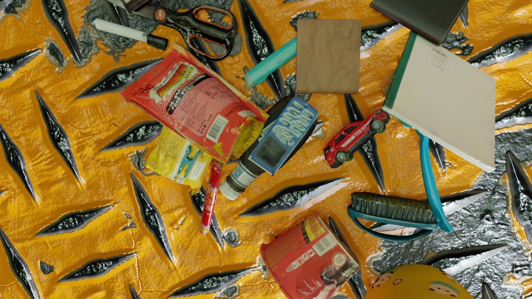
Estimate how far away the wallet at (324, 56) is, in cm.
59.4
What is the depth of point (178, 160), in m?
0.619
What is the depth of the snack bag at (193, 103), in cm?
58.8
